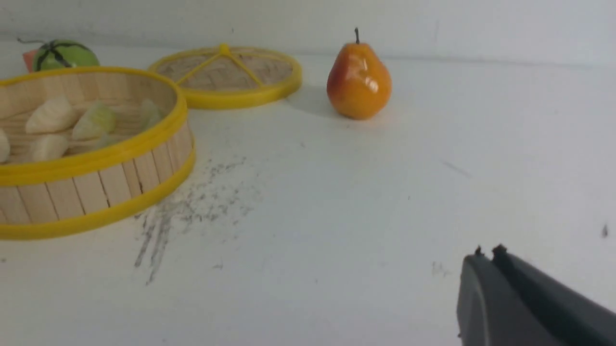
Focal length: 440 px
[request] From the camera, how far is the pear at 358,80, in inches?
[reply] 19.1
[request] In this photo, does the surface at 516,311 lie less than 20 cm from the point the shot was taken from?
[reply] yes
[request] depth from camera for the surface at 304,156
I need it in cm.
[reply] 46.1
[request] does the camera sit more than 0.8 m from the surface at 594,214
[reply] no
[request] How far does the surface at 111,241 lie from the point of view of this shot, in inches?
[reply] 13.6
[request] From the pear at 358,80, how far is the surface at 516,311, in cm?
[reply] 42.2
